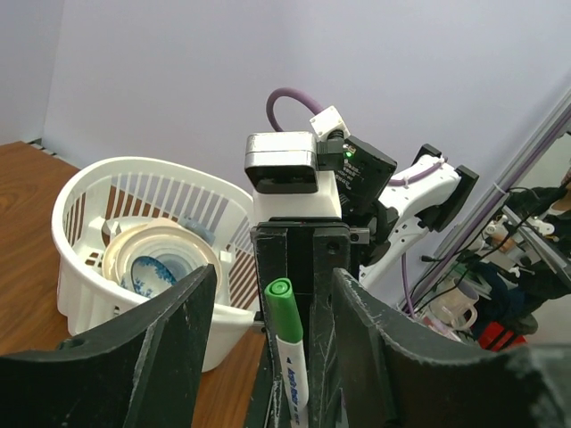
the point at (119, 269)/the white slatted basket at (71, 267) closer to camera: white slatted basket at (71, 267)
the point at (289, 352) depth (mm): 167
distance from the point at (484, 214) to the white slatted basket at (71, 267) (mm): 804
